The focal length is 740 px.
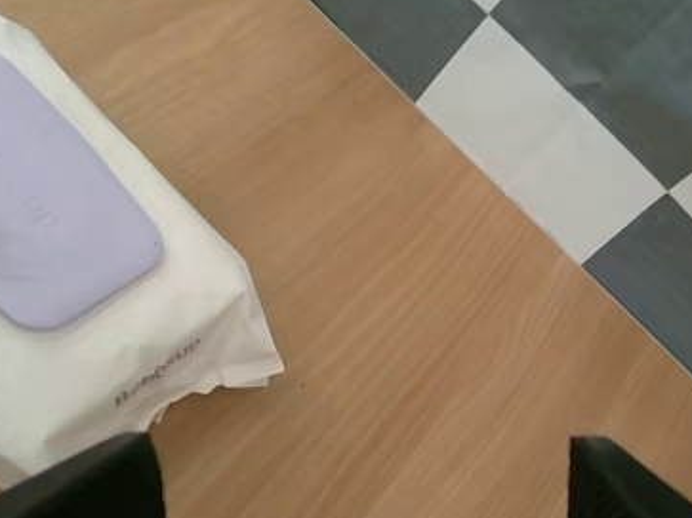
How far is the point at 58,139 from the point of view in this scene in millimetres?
305

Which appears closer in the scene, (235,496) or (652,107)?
(235,496)

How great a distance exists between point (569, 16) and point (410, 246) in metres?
0.17

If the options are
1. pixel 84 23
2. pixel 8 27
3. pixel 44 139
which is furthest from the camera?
pixel 84 23

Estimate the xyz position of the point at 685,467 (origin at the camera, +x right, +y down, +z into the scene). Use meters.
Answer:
(0.217, 0.135, 0.448)

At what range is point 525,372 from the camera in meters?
0.43

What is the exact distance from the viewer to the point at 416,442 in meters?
0.39

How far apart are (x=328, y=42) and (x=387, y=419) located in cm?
25.0

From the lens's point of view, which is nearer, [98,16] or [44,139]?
[44,139]

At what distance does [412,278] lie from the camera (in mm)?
434

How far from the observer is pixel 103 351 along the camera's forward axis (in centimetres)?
28.6

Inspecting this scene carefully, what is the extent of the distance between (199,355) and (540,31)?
0.28 meters

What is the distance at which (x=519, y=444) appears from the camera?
0.41 metres

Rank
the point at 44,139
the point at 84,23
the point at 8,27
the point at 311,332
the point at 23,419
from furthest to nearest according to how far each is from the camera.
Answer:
the point at 84,23
the point at 311,332
the point at 8,27
the point at 44,139
the point at 23,419

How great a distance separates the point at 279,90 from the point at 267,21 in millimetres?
53

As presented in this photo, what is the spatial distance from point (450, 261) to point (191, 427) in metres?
0.18

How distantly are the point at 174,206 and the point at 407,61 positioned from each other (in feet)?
0.74

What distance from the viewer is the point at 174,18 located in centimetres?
45.3

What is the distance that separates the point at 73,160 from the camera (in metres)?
0.30

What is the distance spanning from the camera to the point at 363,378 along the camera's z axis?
1.294 feet

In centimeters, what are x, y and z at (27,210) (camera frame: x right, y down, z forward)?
(-11.5, -1.8, 28.6)

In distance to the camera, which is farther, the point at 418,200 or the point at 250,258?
the point at 418,200

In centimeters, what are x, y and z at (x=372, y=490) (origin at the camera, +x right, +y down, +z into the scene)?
(1.4, 11.6, 36.9)
